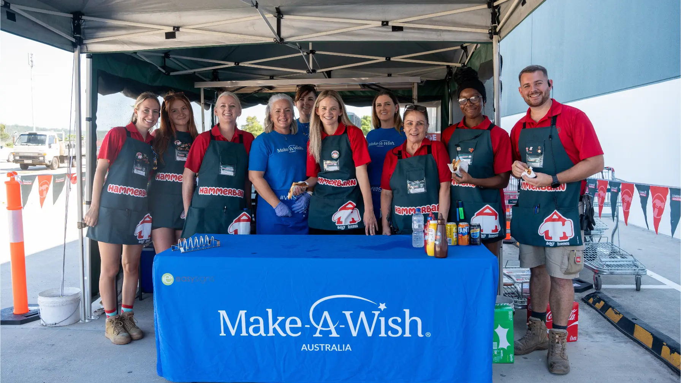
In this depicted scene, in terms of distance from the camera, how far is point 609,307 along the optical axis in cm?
354

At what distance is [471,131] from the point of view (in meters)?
2.90

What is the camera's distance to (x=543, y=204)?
8.77ft

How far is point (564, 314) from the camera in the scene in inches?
105

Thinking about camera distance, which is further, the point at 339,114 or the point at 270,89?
the point at 270,89

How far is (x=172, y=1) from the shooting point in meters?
3.21

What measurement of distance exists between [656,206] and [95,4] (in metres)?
6.73

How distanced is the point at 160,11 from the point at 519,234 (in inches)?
123

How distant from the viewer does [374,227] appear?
9.82ft

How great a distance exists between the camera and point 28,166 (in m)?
19.7

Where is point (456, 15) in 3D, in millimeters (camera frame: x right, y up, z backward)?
(860, 1301, -3188)

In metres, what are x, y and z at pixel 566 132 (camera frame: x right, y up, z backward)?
(1.38, 0.36, -2.62)

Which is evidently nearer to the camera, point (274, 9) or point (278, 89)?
point (274, 9)

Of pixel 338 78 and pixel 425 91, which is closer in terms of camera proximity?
pixel 338 78

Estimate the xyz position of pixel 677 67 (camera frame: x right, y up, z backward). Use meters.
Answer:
(6.19, 2.28, -7.91)

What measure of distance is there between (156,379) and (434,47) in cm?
442

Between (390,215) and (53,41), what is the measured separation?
279cm

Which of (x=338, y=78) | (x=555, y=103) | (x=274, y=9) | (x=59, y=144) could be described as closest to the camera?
(x=555, y=103)

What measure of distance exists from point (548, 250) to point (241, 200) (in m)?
2.13

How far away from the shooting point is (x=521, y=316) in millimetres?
3643

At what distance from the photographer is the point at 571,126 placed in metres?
2.61

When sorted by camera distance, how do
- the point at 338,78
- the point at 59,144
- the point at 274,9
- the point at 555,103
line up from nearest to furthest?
the point at 555,103 < the point at 274,9 < the point at 338,78 < the point at 59,144

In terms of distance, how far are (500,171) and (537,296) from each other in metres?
0.88
